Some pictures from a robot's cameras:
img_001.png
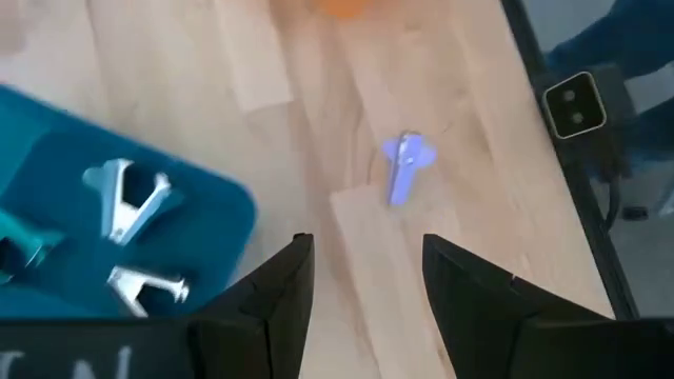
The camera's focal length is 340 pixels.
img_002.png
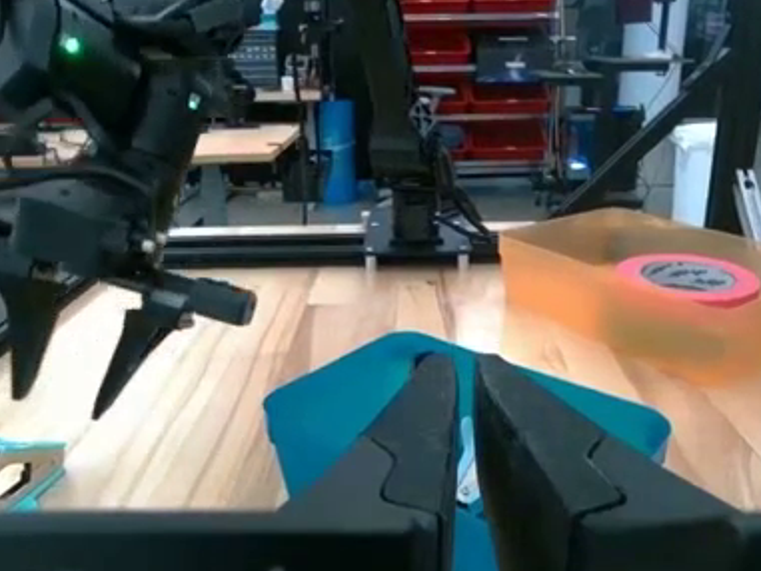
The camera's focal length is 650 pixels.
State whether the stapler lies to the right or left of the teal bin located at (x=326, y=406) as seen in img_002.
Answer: left
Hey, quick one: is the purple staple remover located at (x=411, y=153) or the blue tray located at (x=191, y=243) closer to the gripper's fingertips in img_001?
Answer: purple staple remover
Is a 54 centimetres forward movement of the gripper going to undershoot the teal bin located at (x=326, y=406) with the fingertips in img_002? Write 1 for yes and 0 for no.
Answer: 0
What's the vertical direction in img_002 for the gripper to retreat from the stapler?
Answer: up
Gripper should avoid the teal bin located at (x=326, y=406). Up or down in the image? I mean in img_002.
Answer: up
